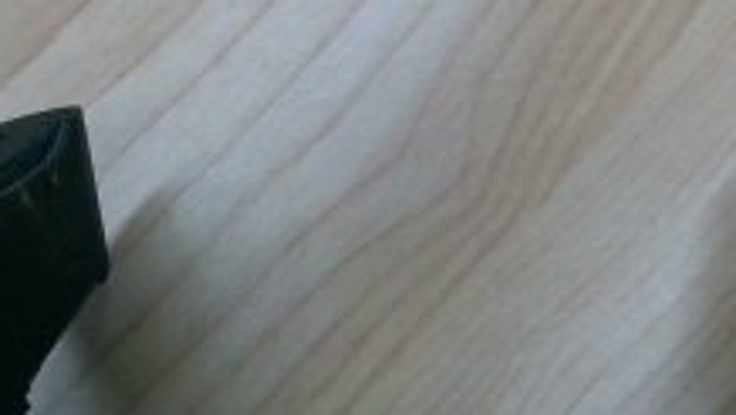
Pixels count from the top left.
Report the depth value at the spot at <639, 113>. About 0.100 metres from the camera.
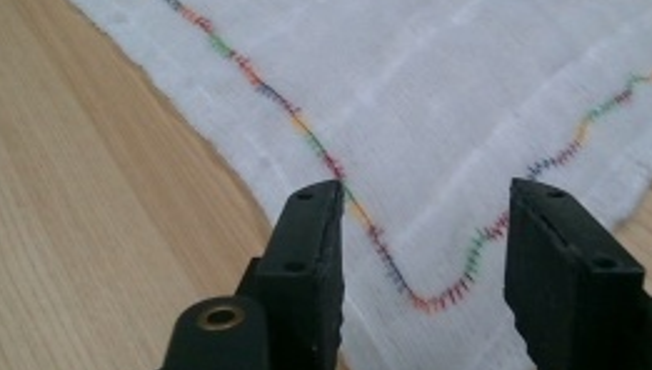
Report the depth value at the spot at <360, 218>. About 0.169 metres from the camera.
